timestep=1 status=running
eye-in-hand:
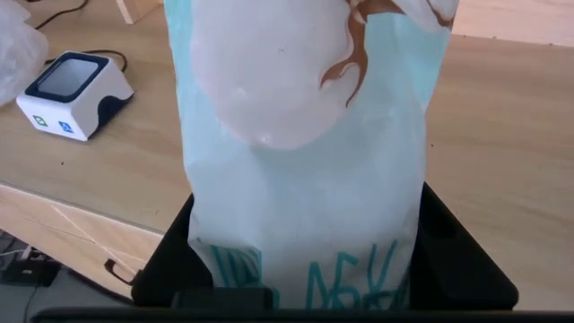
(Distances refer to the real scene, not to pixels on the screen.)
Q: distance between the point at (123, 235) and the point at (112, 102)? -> around 19.0 centimeters
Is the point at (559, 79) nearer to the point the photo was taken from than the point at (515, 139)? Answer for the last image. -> no
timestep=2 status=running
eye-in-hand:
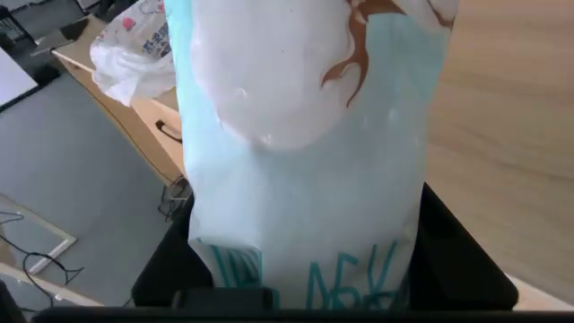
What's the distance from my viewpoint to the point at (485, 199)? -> around 26.0 centimeters
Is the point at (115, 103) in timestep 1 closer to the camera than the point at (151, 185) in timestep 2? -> yes
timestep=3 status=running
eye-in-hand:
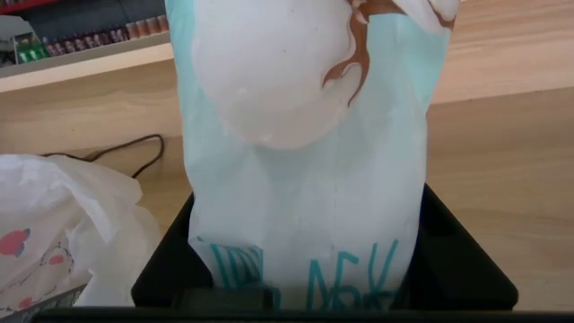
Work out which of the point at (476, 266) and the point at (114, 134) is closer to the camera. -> the point at (476, 266)
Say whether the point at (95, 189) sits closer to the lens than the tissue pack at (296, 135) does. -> no
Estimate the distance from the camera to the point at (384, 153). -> around 6.4 centimeters
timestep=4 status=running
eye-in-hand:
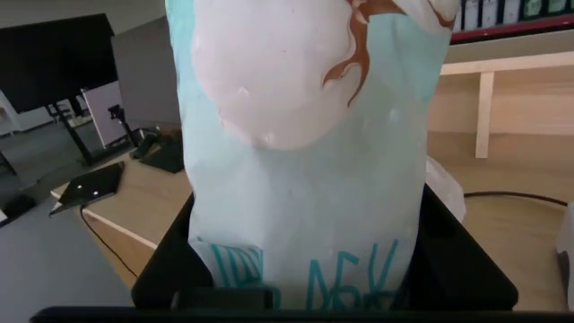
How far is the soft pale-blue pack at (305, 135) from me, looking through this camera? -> around 6.2 centimeters
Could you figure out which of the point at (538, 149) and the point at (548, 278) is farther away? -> the point at (538, 149)
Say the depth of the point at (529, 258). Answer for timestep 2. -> around 22.1 centimeters
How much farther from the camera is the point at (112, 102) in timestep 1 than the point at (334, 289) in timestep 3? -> 34.1 centimeters
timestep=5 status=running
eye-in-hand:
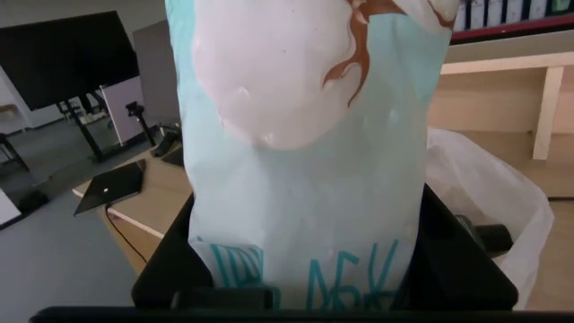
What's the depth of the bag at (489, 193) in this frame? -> around 34.7 centimeters
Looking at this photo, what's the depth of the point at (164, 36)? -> around 74.3 centimeters
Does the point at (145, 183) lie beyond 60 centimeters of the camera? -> yes
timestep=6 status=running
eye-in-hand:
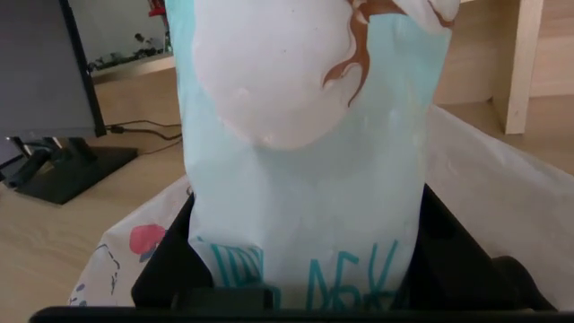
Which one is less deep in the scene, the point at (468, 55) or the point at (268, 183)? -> the point at (268, 183)
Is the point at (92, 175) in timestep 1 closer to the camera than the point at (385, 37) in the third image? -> no
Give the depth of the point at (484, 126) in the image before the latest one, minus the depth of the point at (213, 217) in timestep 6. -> 50.3 centimeters
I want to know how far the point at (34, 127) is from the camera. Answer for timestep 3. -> around 53.6 centimeters
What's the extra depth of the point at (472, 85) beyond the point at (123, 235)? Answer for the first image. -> around 7.7 centimeters
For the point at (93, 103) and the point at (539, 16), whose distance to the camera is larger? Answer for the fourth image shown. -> the point at (539, 16)
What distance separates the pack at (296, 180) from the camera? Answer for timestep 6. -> around 6.3 centimeters
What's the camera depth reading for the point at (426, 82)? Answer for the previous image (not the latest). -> around 6.7 centimeters
